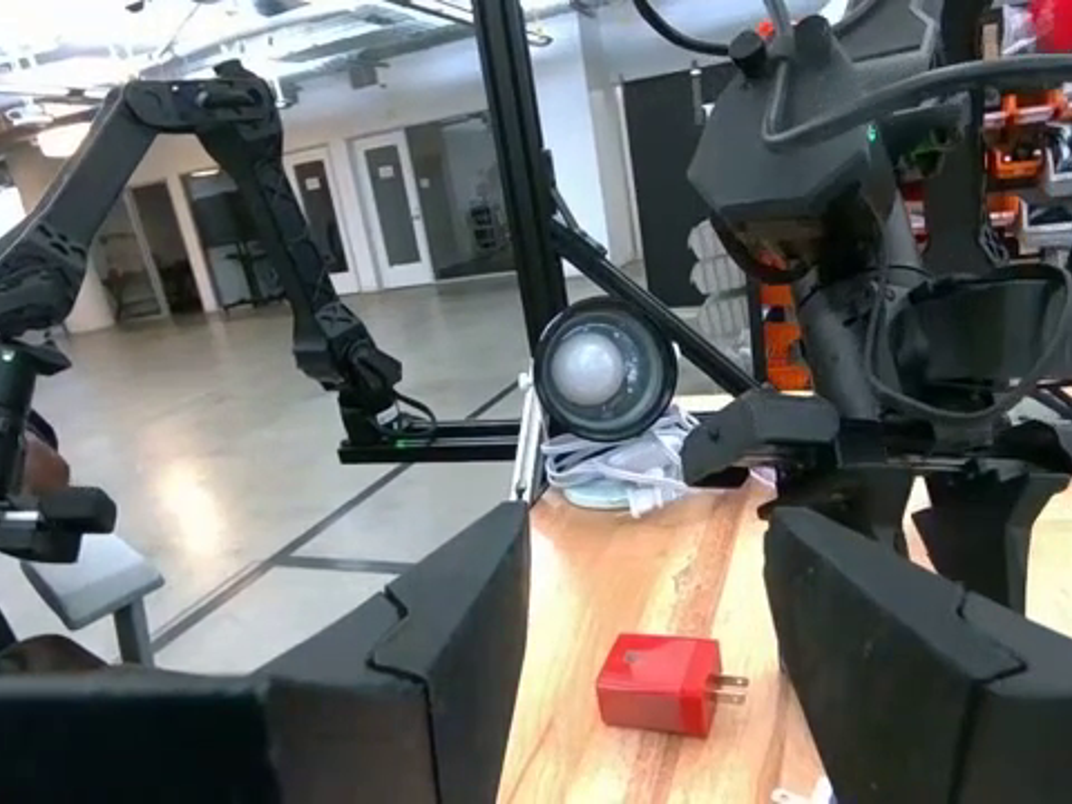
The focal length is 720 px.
Prompt: Determine the physical width of the small red plug block at pixel 664,684. Answer in mm.
Response: 46 mm

Prompt: What's the z-distance of the small red plug block at pixel 664,684 from the camera? Answer in mm.
Response: 355 mm

Prompt: Give the true size of the small red plug block at pixel 664,684 along its longest axis. Answer in mm.
Response: 80 mm

